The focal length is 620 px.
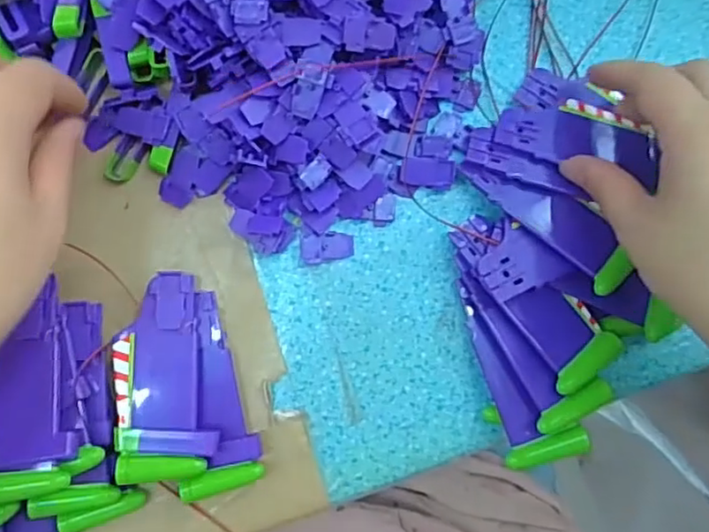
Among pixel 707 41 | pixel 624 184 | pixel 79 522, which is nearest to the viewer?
pixel 624 184

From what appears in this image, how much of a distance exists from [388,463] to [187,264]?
13.7 centimetres

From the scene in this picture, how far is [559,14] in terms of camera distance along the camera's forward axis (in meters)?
0.317

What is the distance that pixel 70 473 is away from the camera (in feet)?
0.881

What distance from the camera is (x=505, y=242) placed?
0.959 ft

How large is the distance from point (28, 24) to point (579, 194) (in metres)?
0.269

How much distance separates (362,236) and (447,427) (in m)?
0.101

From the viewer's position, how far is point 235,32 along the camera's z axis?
272 mm

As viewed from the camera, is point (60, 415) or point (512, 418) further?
point (512, 418)

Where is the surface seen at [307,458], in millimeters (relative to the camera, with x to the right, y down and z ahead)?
(-23, 89, 306)

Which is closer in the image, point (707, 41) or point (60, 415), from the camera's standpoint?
point (60, 415)

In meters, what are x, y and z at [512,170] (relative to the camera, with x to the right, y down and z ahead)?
(0.075, -0.047, 0.298)

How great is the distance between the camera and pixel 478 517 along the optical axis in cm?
43.4

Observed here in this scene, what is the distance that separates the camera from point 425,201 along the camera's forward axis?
31.5cm

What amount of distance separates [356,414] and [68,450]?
0.423 feet

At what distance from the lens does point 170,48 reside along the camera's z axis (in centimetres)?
27.4

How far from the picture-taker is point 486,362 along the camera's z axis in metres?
0.303

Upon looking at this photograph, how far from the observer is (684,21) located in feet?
1.056

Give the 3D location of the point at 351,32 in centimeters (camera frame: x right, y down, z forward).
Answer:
(-0.2, -10.7, 27.0)

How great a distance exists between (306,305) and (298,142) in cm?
8.0

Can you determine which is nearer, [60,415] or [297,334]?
[60,415]

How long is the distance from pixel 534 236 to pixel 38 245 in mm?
212

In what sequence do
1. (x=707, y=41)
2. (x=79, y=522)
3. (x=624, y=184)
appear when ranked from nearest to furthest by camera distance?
(x=624, y=184)
(x=79, y=522)
(x=707, y=41)
